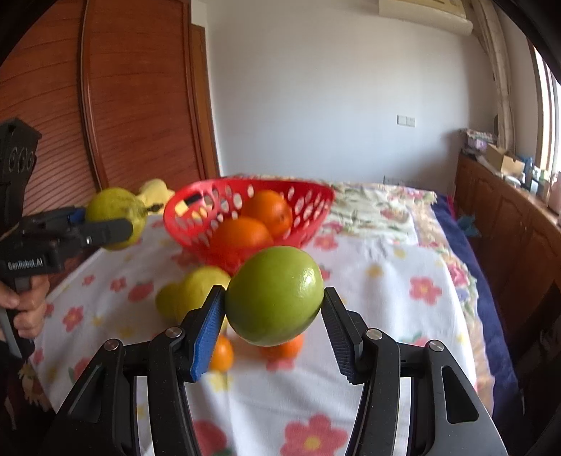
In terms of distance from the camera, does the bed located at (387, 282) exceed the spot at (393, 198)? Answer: no
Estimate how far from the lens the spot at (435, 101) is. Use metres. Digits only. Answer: 1.35
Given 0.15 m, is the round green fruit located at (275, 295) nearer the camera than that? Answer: yes
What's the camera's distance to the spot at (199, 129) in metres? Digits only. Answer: 1.23
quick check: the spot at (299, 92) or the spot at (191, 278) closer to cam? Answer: spot at (191, 278)
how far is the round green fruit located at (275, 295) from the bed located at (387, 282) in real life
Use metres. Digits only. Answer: 0.24
